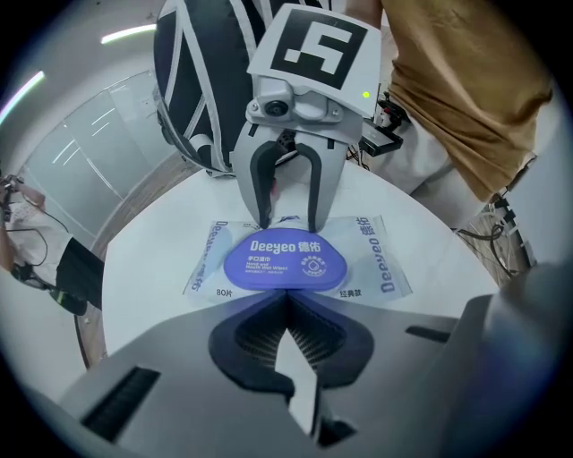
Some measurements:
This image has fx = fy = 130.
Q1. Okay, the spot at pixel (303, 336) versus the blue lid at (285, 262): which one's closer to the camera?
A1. the spot at pixel (303, 336)

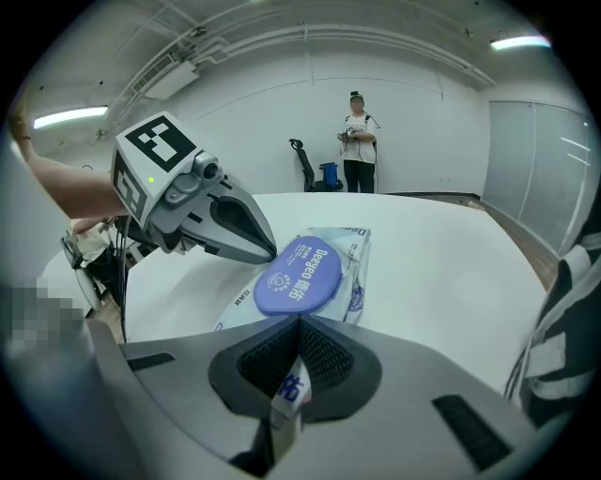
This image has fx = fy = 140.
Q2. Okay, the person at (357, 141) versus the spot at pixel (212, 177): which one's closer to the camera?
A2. the spot at pixel (212, 177)

